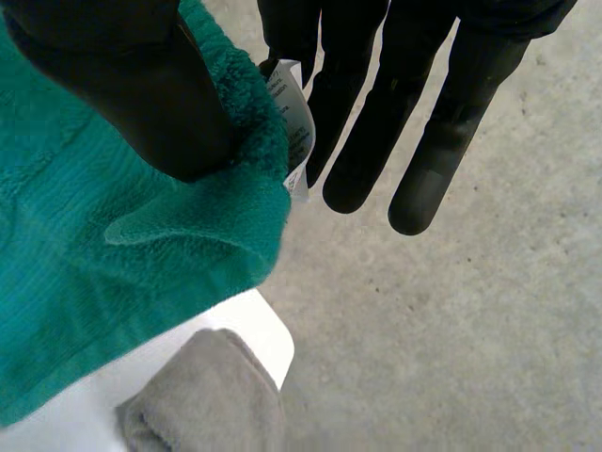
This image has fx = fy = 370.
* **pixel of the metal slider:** Metal slider not found
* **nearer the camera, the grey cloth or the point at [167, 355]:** The grey cloth
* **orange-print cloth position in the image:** Not in the image
